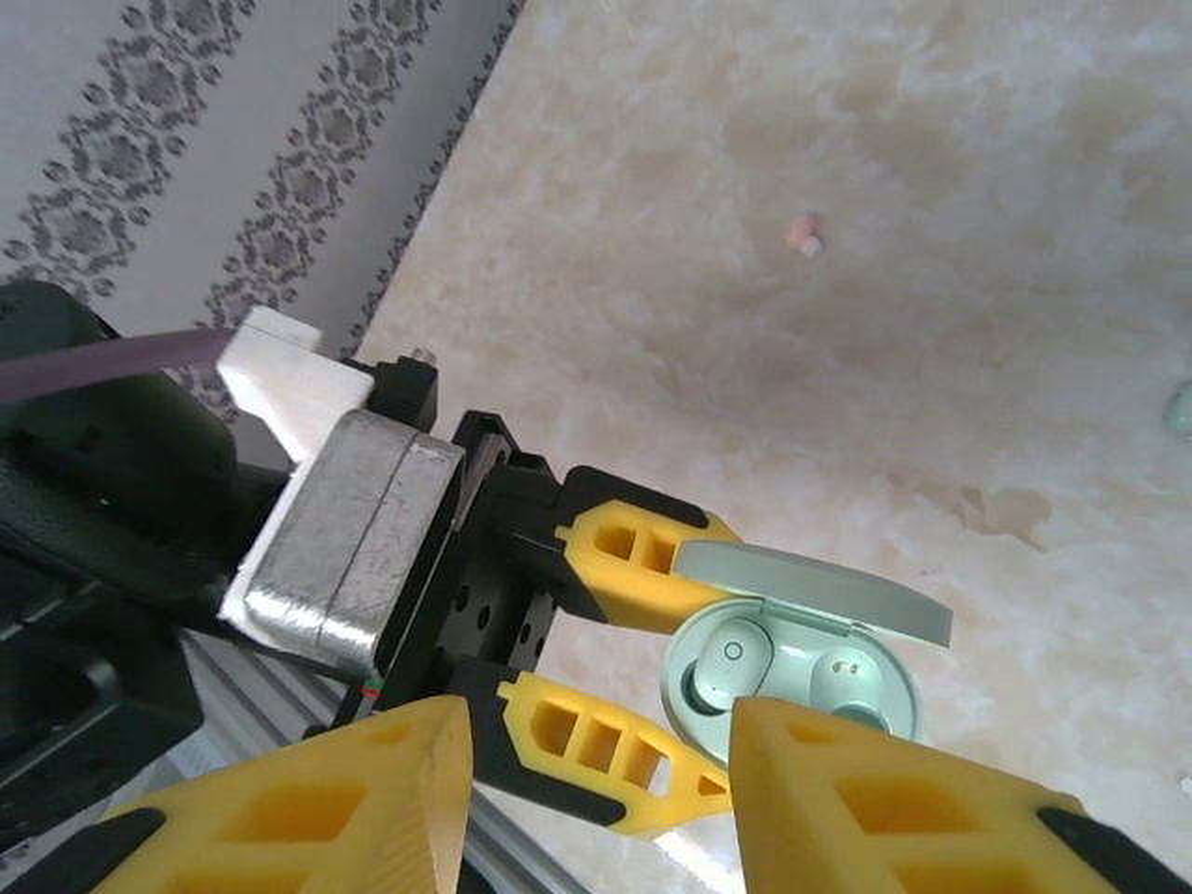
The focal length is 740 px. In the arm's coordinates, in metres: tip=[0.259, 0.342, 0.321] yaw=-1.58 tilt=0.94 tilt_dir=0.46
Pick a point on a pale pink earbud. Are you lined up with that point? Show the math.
Pale pink earbud: pixel (805, 237)
Spot straight below the gripper: (941, 721)
Error right in the picture ≈ -0.032 m
Error up in the picture ≈ 0.273 m
Picture right, in the arm's axes = (cos(yaw), sin(yaw)) = (cos(-1.58), sin(-1.58)) = (-0.009, -1.000)
Picture up, in the arm's axes = (-sin(yaw), cos(yaw)) = (1.000, -0.009)
Move = error right × picture right + error up × picture up = -0.032 × (-0.009, -1.000) + 0.273 × (1.000, -0.009) = (0.273, 0.030) m
Target = tip + move = (0.259, 0.342) + (0.273, 0.030) = (0.532, 0.372) m
Distance to move = √(0.273² + 0.030²) = 0.275 m
Lined up (within 0.02 m)? 0.275 ≥ 0.02, so no
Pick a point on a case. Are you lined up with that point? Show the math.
Case: pixel (792, 673)
Spot straight below the gripper: (941, 721)
Error right in the picture ≈ -0.001 m
Error up in the picture ≈ 0.012 m
Picture right, in the arm's axes = (cos(yaw), sin(yaw)) = (cos(-1.58), sin(-1.58)) = (-0.009, -1.000)
Picture up, in the arm's axes = (-sin(yaw), cos(yaw)) = (1.000, -0.009)
Move = error right × picture right + error up × picture up = -0.001 × (-0.009, -1.000) + 0.012 × (1.000, -0.009) = (0.012, 0.001) m
Target = tip + move = (0.259, 0.342) + (0.012, 0.001) = (0.271, 0.343) m
Distance to move = √(0.012² + 0.001²) = 0.012 m
Lined up (within 0.02 m)? 0.012 < 0.02, so yes
